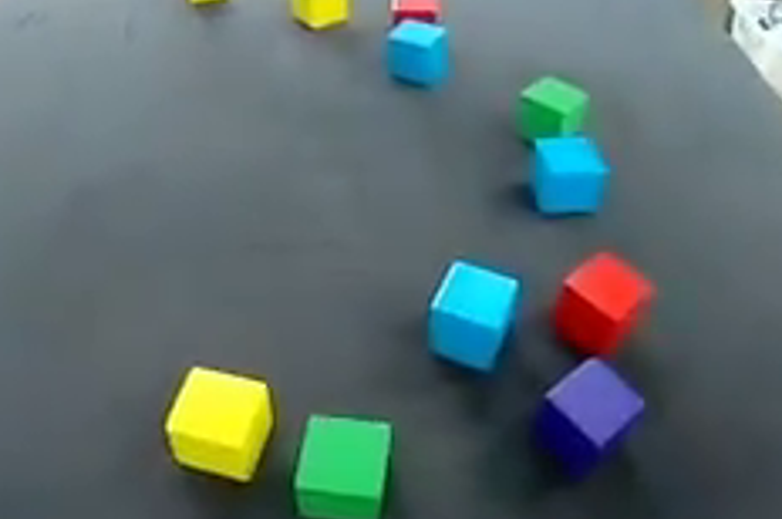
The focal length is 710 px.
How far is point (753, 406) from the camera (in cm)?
27.5
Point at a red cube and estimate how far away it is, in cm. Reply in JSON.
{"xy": [608, 294], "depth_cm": 28.7}
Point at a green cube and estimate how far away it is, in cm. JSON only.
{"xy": [345, 449], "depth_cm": 25.0}
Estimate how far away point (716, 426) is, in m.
0.27
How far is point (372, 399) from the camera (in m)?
0.30
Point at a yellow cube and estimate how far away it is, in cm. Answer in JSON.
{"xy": [217, 422], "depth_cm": 26.1}
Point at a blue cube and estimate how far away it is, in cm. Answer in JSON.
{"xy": [473, 304], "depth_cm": 28.8}
